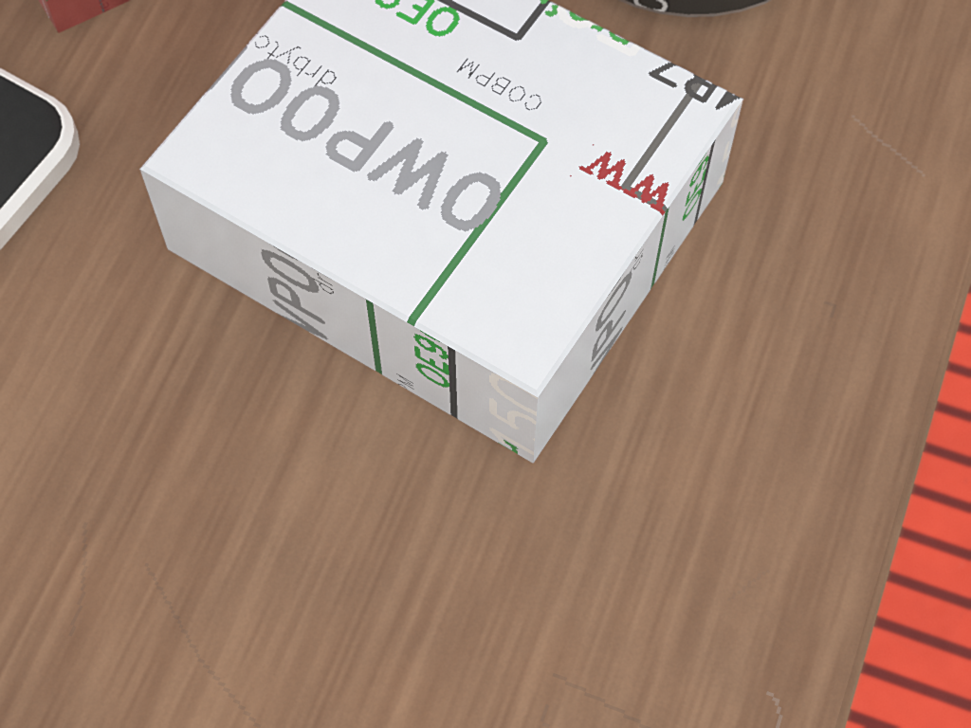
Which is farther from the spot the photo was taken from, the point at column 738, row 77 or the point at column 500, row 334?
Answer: the point at column 738, row 77
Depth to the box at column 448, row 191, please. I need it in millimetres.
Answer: The camera is 300mm from the box at column 448, row 191.
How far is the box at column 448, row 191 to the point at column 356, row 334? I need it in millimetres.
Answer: 32mm
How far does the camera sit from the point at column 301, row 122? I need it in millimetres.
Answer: 307mm or so.
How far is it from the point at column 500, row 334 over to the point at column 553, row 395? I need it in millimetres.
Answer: It's about 16mm.
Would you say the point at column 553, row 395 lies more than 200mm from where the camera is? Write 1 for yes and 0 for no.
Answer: 1
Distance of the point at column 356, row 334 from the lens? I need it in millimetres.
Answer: Roughly 308mm from the viewpoint.
